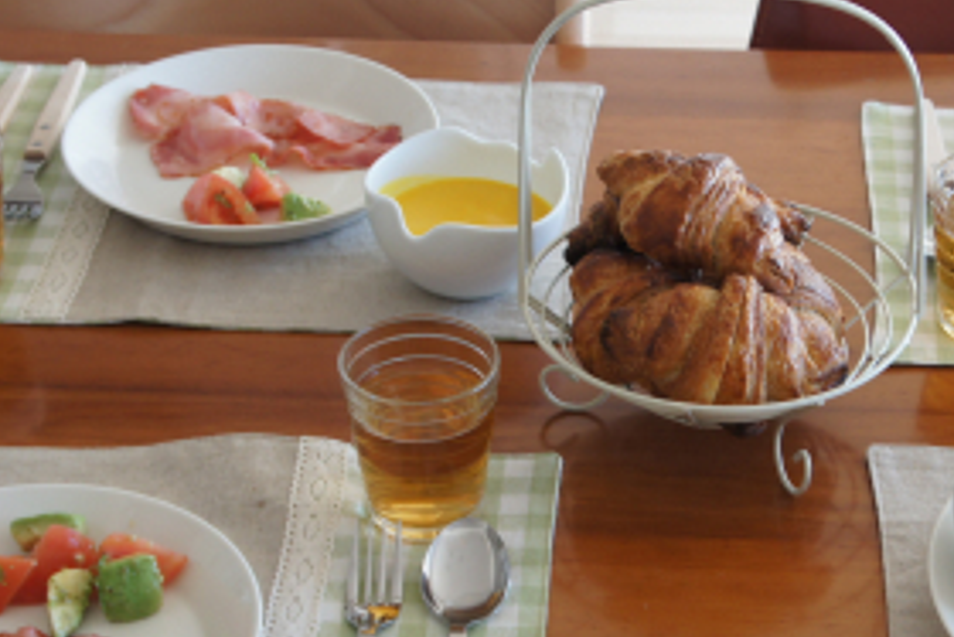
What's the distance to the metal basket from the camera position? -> 117.1 centimetres.
